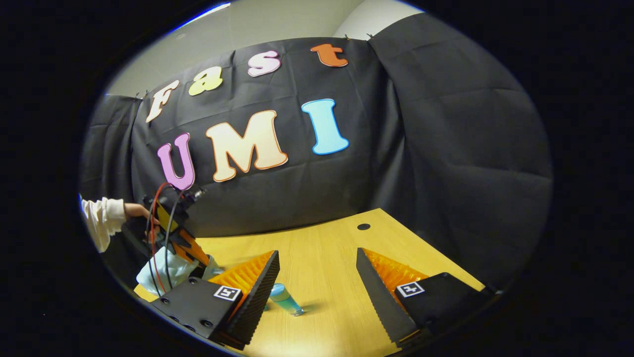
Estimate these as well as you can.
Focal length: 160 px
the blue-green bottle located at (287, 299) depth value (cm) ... 21.9
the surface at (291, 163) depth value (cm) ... 69.6
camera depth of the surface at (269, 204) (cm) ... 71.3
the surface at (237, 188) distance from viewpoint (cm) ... 68.2
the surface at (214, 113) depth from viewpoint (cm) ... 61.8
